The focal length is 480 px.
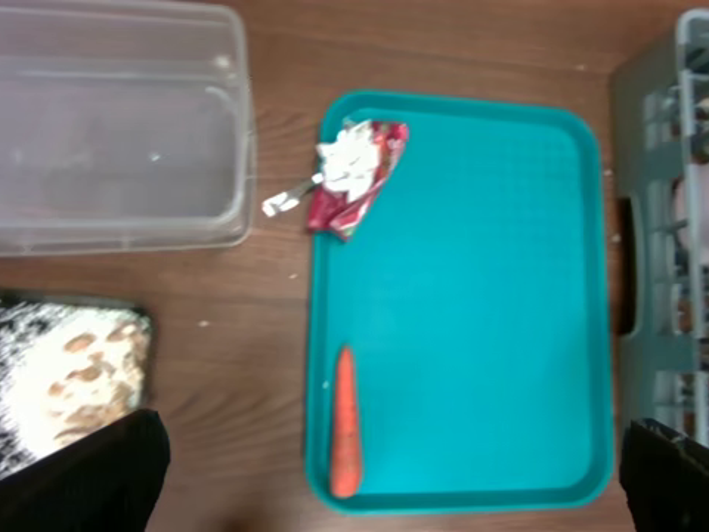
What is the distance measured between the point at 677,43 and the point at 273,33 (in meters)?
0.407

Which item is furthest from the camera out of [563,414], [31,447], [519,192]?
[519,192]

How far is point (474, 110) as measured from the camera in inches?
19.95

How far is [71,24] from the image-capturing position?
418mm

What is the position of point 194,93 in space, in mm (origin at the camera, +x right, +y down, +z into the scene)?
(-158, -171, 491)

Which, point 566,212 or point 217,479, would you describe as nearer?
point 217,479

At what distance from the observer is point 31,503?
0.213 ft

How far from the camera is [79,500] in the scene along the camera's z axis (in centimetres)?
7.4

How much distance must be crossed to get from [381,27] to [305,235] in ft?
0.817

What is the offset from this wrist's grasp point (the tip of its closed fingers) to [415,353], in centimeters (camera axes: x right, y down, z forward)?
(5.4, 5.2, 37.4)

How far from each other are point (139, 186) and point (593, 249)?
1.513 ft

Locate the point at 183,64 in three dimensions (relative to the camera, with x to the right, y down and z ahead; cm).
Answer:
(-16.2, -19.3, 47.3)

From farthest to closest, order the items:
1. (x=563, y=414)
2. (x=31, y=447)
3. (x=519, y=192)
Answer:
(x=519, y=192), (x=563, y=414), (x=31, y=447)

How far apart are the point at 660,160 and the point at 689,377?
0.211 meters

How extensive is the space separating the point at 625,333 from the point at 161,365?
46.7cm

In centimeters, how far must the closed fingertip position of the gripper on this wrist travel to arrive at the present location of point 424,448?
39.1

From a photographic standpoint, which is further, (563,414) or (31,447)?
(563,414)

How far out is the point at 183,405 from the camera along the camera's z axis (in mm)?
450

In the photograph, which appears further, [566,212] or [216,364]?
[566,212]

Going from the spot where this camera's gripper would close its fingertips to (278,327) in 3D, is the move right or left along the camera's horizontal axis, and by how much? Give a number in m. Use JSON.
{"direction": "left", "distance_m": 0.079}

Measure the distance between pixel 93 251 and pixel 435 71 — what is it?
1.279 ft

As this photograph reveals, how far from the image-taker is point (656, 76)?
464 mm

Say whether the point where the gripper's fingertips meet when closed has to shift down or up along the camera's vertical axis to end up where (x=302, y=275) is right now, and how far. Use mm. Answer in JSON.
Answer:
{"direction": "up", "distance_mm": 25}

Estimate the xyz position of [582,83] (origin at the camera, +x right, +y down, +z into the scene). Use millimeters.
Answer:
(266, -212, 535)

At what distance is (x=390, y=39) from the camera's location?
0.524 meters

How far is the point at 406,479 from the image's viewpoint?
17.69 inches

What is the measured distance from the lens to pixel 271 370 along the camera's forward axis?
0.460 metres
